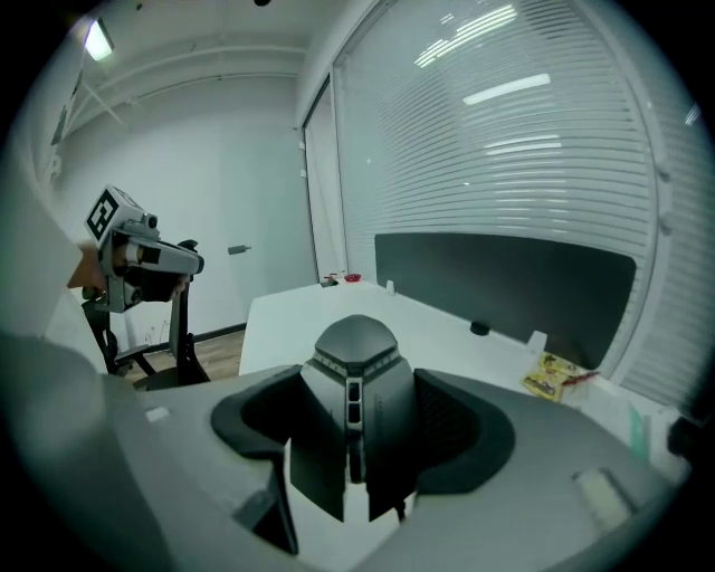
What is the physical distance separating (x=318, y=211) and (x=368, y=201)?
1469mm

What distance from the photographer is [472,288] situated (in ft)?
1.34

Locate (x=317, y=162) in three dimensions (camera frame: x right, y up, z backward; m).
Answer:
(-0.531, 1.571, -1.861)

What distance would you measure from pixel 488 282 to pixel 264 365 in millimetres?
584

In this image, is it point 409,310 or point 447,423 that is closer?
point 447,423

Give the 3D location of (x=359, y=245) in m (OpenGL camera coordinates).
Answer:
(0.000, 0.224, -0.945)

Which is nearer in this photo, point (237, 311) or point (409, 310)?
point (409, 310)

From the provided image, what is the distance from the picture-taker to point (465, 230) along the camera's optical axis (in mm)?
422

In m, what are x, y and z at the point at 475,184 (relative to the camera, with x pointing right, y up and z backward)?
(0.312, 0.267, -0.360)

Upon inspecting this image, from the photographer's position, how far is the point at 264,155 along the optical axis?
4.591 ft

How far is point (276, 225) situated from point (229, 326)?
1.35m

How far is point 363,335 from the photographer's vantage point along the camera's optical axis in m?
0.11

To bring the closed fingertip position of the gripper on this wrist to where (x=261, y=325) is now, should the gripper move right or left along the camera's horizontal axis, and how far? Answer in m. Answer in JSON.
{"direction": "left", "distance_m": 0.332}

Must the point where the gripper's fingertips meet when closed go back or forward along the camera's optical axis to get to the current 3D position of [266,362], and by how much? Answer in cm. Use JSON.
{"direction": "forward", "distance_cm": 25.0}

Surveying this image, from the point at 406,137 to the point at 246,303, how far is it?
1.99 meters

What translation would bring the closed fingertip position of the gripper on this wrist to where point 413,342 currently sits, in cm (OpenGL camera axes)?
(14.5, -9.3, -29.4)

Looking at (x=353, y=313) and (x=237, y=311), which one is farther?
(x=237, y=311)

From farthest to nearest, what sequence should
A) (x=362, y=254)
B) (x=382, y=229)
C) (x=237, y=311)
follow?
(x=237, y=311) → (x=362, y=254) → (x=382, y=229)

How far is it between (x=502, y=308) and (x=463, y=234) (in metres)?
0.22

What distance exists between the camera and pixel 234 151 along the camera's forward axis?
1.23m

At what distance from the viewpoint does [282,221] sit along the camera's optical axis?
5.471 feet

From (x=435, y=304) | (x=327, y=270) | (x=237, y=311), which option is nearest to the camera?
(x=435, y=304)

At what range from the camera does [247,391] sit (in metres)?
0.06

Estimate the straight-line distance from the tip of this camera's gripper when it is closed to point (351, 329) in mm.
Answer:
23

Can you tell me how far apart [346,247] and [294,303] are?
21.27 inches

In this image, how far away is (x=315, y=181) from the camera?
1913 millimetres

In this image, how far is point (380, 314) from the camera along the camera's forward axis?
55.9 centimetres
